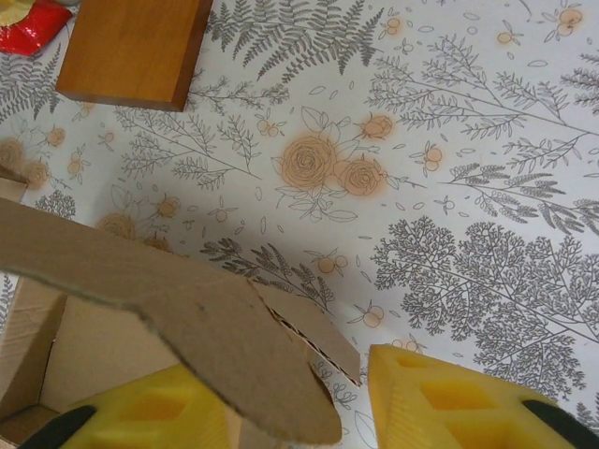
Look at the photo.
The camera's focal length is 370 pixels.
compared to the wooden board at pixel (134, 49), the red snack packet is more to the left in this shot.
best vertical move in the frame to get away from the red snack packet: down
